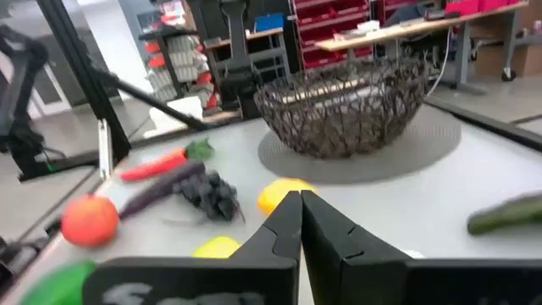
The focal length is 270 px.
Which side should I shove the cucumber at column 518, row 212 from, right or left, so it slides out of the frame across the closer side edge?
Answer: left
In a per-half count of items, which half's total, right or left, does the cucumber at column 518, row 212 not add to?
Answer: left
